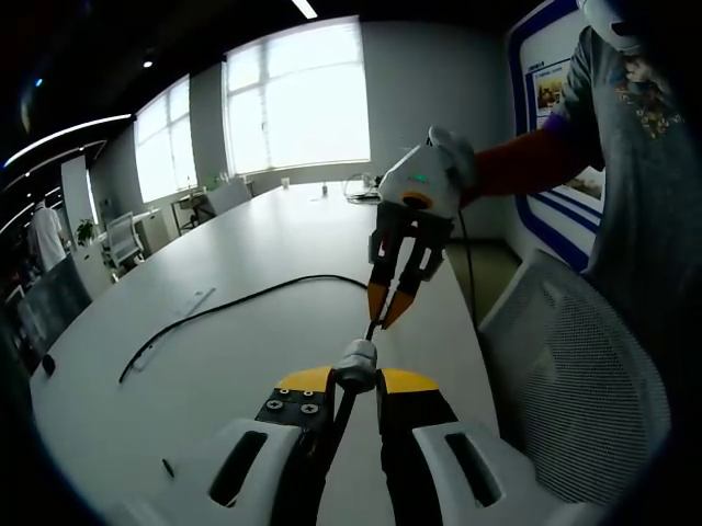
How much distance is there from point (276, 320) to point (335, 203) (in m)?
0.90

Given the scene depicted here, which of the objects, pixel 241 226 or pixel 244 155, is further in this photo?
pixel 244 155

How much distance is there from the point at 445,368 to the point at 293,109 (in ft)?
9.13

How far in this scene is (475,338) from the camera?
324mm

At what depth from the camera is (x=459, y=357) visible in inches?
11.68

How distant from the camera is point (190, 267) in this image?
2.043ft

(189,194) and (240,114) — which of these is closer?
(240,114)

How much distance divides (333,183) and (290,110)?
1.25 m

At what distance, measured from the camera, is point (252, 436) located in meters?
0.05

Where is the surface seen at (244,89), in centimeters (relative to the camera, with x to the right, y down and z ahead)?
(-141.3, -224.2, 207.6)

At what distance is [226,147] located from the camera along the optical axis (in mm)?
2463

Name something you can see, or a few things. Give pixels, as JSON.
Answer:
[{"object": "white mesh chair", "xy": [570, 363]}]

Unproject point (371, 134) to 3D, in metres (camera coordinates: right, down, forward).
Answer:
(0.162, -1.306, 2.056)

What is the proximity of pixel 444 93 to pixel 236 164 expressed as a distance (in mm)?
2648

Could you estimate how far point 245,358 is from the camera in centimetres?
31.9

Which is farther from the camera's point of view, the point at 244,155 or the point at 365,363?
the point at 244,155

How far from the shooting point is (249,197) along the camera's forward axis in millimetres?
1627

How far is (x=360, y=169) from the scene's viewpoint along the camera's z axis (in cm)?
227.4
